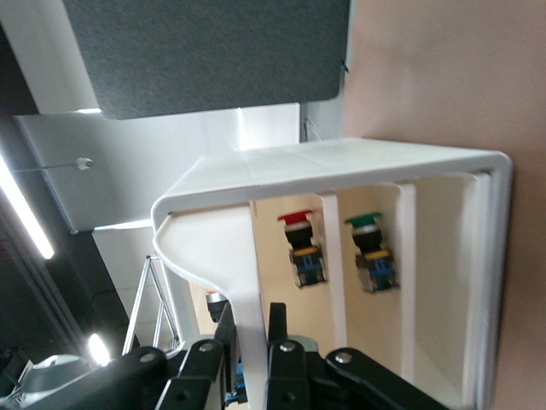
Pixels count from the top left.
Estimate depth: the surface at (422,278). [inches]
The surface at (422,278) lies at roughly 15.4 in from the camera.

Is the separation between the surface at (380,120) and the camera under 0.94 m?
Yep

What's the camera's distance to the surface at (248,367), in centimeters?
The depth of the surface at (248,367) is 14.0 cm.

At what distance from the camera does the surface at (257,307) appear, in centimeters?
The range from the camera to the surface at (257,307) is 13.9 cm.

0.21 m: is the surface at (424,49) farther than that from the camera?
Yep

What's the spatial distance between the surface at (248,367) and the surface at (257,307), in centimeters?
The segment joining the surface at (248,367) and the surface at (257,307) has a length of 2.6 cm.

